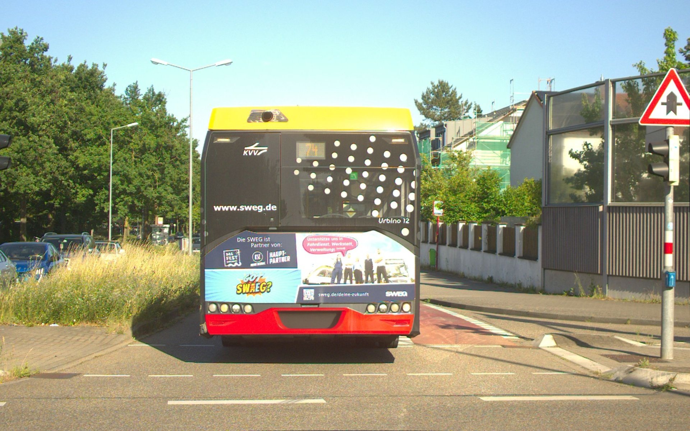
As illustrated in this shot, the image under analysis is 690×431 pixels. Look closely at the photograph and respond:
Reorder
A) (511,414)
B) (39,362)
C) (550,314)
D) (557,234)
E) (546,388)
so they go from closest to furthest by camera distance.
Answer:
(511,414) < (546,388) < (39,362) < (550,314) < (557,234)

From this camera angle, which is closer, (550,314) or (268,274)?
(268,274)

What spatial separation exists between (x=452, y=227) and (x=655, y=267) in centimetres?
2448

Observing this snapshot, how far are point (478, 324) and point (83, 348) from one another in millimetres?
9654

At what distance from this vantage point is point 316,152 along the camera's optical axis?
13750 mm

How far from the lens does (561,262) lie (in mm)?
33863

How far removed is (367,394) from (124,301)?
7562mm

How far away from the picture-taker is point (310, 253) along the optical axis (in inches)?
541

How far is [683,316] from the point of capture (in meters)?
25.9

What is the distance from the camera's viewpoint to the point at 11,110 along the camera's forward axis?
78.8 metres

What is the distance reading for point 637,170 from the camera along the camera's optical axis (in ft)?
99.2

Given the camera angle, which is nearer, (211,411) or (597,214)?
(211,411)

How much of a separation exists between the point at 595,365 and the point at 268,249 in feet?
15.9

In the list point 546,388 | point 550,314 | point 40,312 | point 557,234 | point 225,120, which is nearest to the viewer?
point 546,388

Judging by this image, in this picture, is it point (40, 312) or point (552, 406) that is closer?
point (552, 406)

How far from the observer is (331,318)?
45.0ft

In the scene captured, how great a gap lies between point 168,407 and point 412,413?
88.2 inches

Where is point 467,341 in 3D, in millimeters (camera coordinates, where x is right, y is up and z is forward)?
(2013, -2088, 19825)

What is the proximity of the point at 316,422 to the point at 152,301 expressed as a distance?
10855 millimetres

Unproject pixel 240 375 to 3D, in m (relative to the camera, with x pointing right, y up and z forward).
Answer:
(-1.19, -1.89, 14.24)

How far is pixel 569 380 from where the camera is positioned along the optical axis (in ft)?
45.3

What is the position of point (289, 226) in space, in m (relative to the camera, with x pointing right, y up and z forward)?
(-0.59, -0.17, 13.77)

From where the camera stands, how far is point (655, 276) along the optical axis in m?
29.4
